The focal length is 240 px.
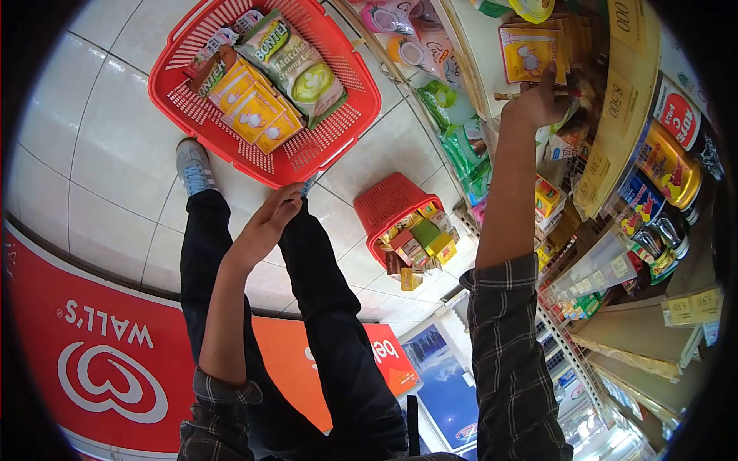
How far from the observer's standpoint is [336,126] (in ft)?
1.539

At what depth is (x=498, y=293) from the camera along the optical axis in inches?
9.33

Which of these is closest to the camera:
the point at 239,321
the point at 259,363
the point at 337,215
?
the point at 239,321

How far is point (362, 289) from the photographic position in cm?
136.9

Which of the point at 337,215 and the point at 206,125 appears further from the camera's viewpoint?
the point at 337,215

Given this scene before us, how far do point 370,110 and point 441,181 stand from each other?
64.9 cm

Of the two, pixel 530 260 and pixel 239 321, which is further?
pixel 239 321

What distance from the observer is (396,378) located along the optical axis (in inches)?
52.89

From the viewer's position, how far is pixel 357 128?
0.440 m

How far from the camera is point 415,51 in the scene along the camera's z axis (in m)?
0.336

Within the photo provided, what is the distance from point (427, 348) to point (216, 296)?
8.959ft

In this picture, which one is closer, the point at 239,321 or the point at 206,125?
the point at 239,321

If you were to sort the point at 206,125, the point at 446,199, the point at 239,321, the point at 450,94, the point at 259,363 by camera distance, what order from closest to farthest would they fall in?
the point at 239,321 < the point at 206,125 < the point at 259,363 < the point at 450,94 < the point at 446,199

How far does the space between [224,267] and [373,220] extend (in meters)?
0.543

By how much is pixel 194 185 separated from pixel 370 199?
1.847 feet

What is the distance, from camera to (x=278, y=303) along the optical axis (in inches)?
41.84

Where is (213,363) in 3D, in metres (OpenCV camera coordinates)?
(-0.196, 0.163, 0.217)

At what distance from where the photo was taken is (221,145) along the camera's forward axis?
0.335 metres

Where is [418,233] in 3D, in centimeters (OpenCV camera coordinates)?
(15.6, 0.0, 74.1)

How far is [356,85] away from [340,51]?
0.279 feet

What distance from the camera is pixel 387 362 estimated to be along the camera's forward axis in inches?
56.05

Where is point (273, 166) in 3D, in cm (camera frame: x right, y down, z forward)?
(-20.4, -14.4, 46.3)

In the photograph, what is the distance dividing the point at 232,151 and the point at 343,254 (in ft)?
2.412
